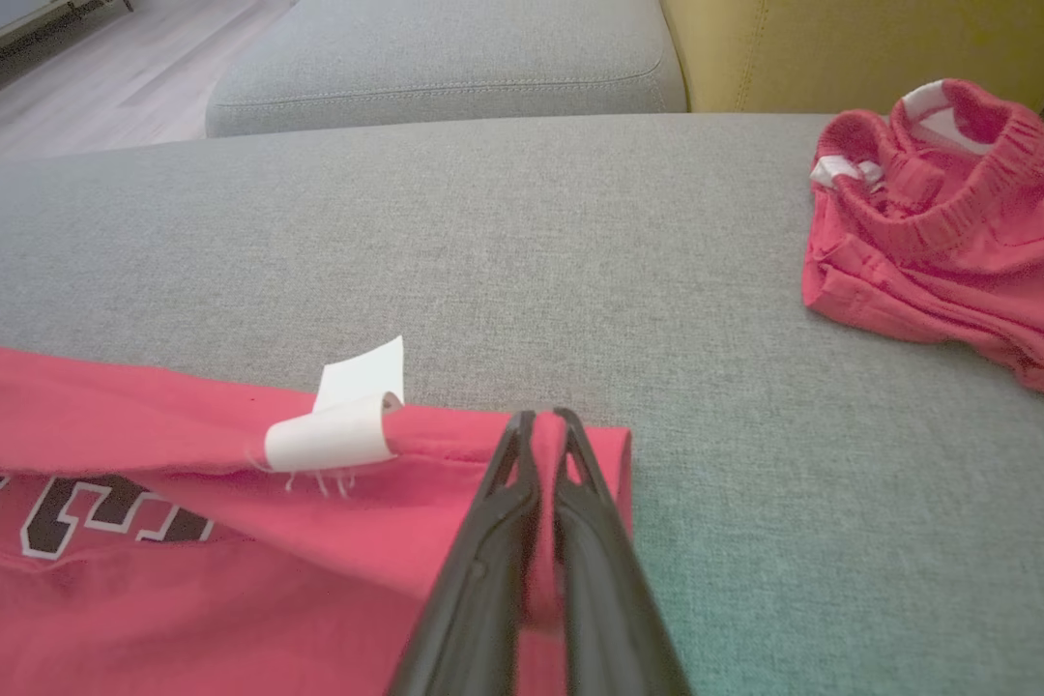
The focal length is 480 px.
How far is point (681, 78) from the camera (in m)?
0.518
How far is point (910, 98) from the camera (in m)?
0.223
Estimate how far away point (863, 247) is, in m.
0.192
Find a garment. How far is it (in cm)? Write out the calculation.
Position in the image: (981, 245)
Edge pixels: (964, 340), (1040, 122)
Apparent size = sqrt((1040 - 964)^2 + (340 - 122)^2) = 231 px
True size ≈ 8.7 cm
Depth = focal length * true size / apparent size = 480 * 8.7 / 231 = 18.1 cm
